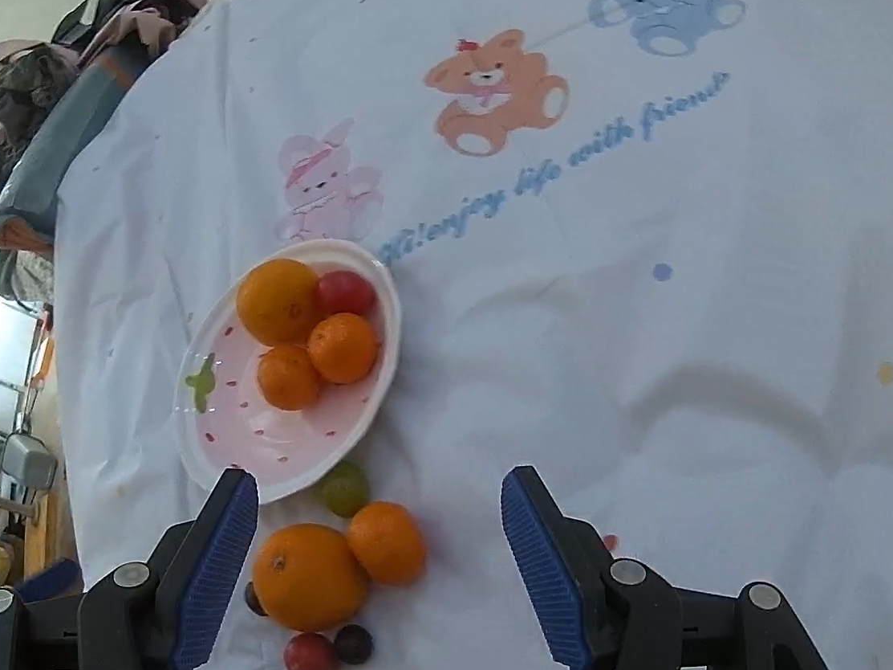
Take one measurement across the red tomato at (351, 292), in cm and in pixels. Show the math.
Actual size ≈ 3.9 cm
Endpoints: (317, 291), (376, 294)
Size in the image = √((376 - 317)² + (294 - 291)²) = 59 px
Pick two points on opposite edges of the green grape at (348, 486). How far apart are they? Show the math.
Actual size ≈ 3.1 cm
Endpoints: (326, 508), (365, 471)
Size in the image = √((365 - 326)² + (508 - 471)²) = 54 px
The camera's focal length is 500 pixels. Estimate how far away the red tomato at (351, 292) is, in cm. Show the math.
Distance = focal length · actual size / size in the image = 500 · 3.9 / 59 = 33.1 cm
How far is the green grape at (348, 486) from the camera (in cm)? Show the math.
Distance = focal length · actual size / size in the image = 500 · 3.1 / 54 = 28.7 cm
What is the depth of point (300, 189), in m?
0.42
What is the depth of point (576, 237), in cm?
25.4
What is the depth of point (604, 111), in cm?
26.8
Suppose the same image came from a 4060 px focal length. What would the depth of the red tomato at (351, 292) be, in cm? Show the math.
Distance = focal length · actual size / size in the image = 4060 · 3.9 / 59 = 268.4 cm
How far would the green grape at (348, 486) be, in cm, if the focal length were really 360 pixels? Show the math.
Distance = focal length · actual size / size in the image = 360 · 3.1 / 54 = 20.7 cm
